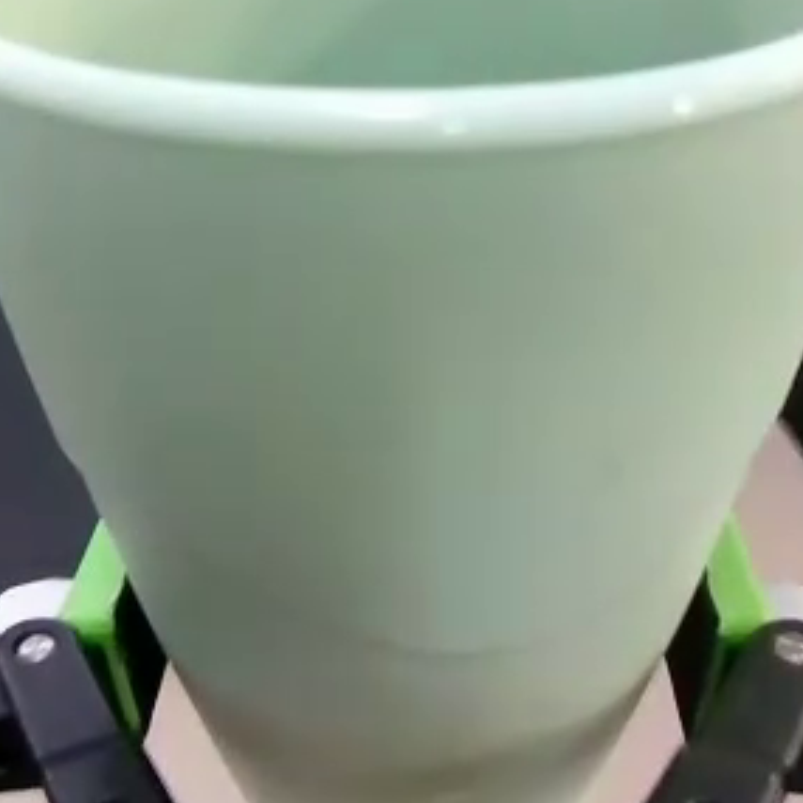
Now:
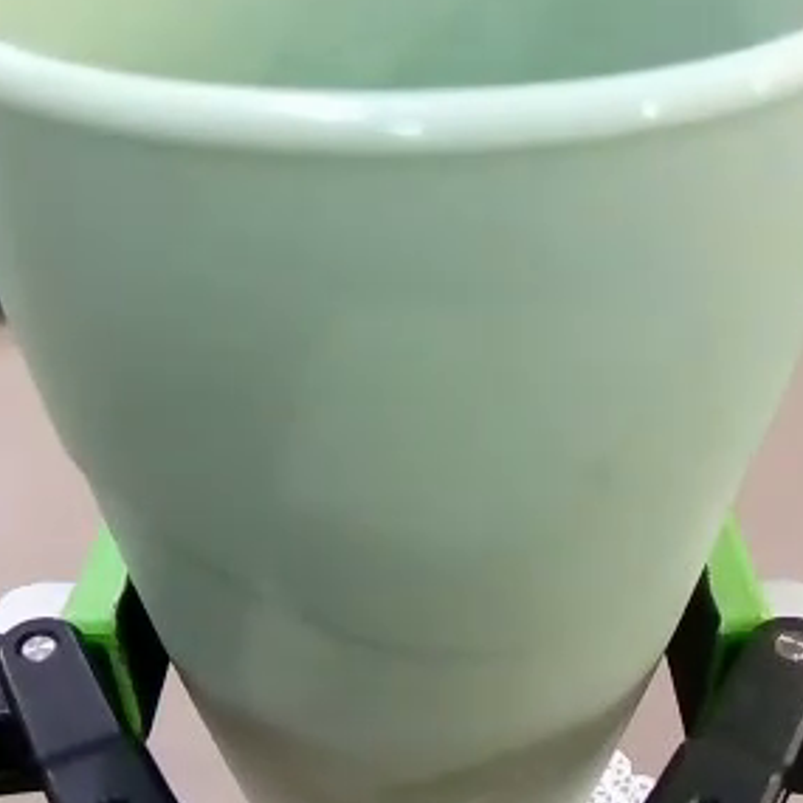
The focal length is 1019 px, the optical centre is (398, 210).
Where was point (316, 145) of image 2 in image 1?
moved
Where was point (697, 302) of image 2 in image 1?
on the gripper
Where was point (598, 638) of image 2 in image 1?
on the gripper
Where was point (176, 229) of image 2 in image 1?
on the gripper
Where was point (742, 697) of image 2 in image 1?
on the gripper
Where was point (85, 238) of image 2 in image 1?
on the gripper
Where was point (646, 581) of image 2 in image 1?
on the gripper
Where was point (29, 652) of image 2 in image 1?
on the gripper
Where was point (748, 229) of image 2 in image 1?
on the gripper
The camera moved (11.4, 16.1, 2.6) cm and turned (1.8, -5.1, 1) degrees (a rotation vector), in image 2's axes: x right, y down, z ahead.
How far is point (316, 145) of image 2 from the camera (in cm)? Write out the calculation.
In image 1: it moved, so can't triangulate
Depth by eye ≈ 4.7 cm
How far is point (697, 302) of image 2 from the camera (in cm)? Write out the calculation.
In image 1: it moves with the camera, so can't triangulate
Depth by eye ≈ 5.8 cm
